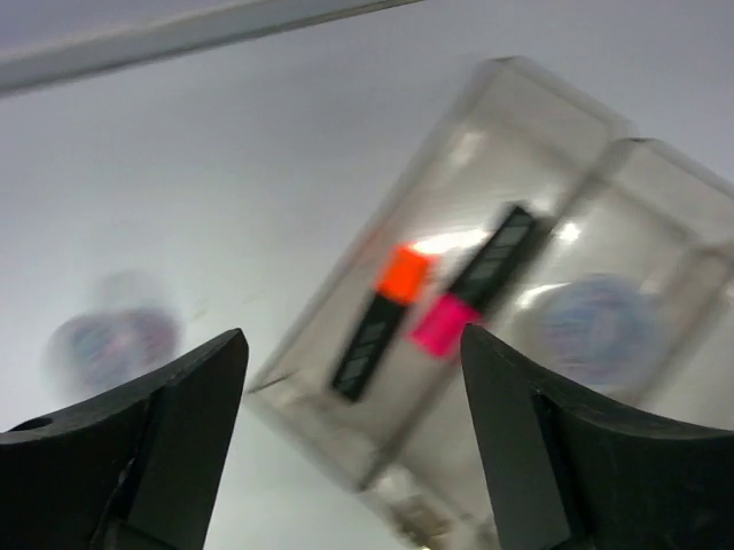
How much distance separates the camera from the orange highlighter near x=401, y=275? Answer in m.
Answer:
The orange highlighter near x=401, y=275 sits about 0.277 m away.
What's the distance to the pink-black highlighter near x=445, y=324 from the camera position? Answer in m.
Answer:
It's 0.269 m away.
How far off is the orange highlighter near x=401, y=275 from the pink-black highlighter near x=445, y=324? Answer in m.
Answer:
Approximately 0.039 m.
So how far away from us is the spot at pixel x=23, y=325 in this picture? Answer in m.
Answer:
Its depth is about 0.340 m.
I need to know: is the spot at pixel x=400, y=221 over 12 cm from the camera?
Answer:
yep
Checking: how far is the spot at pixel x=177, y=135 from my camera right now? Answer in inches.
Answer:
Around 13.0 in.
